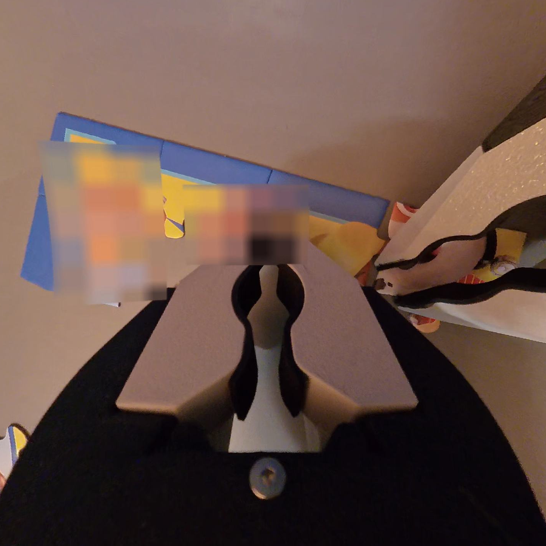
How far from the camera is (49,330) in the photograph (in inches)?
6.56

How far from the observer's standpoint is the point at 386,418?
2.51 inches

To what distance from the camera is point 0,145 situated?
0.532ft

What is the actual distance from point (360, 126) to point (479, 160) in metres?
0.066

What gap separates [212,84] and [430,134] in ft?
0.350

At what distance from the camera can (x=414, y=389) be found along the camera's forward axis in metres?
0.069

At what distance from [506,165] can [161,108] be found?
14.8cm

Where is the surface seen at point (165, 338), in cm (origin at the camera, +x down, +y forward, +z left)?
(1.7, 8.1, 2.8)

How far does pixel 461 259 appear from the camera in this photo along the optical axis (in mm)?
141

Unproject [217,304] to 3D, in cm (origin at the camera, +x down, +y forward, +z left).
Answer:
(0.9, 9.2, 1.6)

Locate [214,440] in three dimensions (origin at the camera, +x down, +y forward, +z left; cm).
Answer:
(3.9, 7.3, 1.3)

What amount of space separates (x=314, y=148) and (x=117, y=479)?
14.1 cm

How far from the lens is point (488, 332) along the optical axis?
0.145m

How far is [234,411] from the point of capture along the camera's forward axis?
0.244 feet

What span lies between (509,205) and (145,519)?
11.3 cm

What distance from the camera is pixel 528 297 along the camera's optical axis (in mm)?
96

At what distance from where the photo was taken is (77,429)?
0.201 feet
